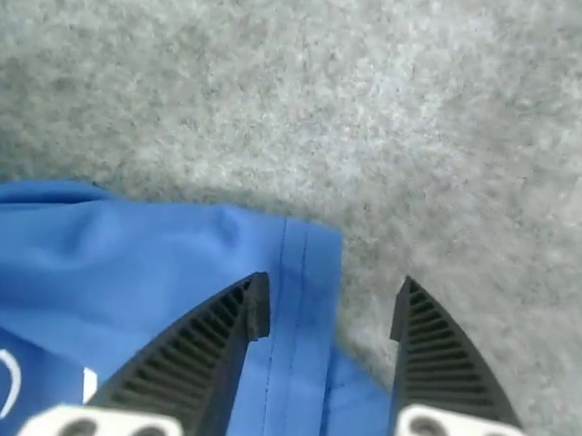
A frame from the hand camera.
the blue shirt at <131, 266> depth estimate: 12.9 cm
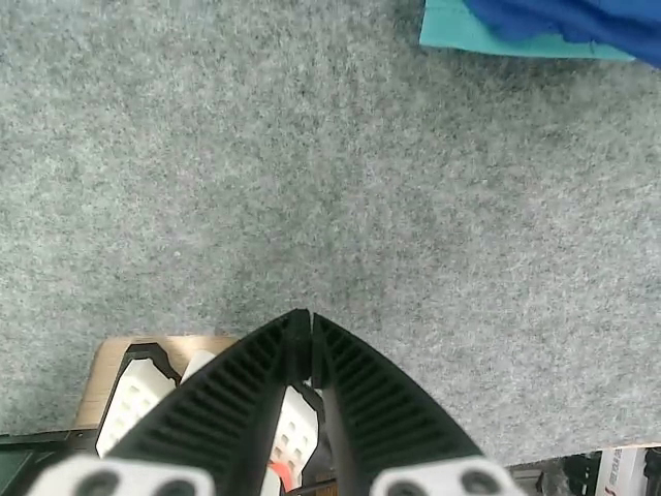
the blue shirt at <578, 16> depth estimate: 13.1 cm
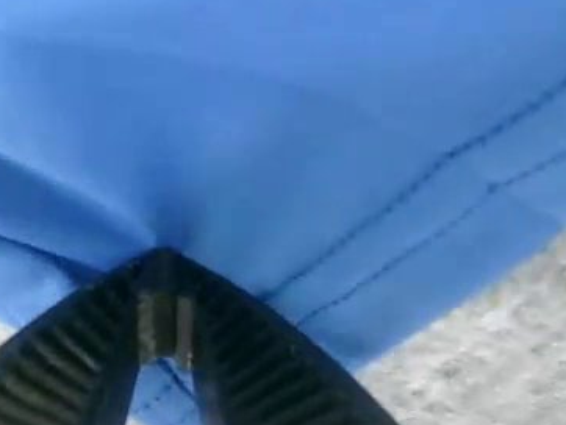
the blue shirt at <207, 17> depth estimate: 9.1 cm
